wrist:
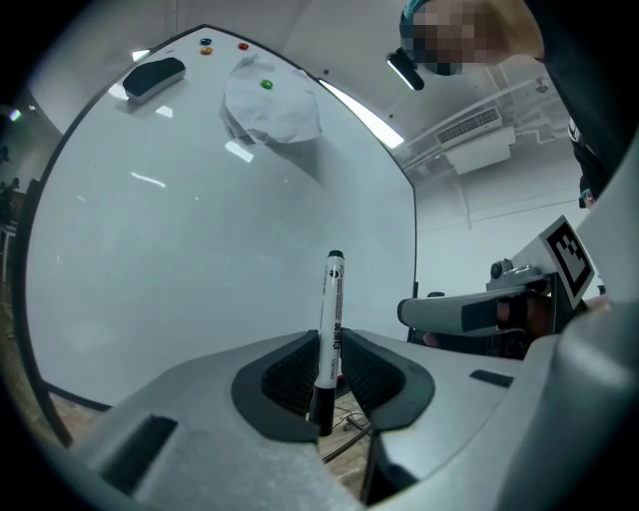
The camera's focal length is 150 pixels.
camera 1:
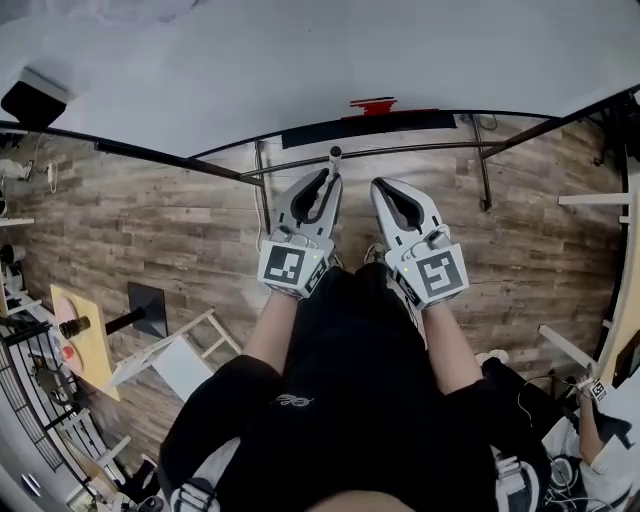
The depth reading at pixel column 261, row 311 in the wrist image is 23.4 cm.
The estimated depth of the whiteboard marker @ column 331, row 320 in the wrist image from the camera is 11.2 cm.
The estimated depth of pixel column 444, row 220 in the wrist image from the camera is 201.1 cm.
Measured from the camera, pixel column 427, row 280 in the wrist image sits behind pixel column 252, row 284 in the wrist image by 185.5 cm.
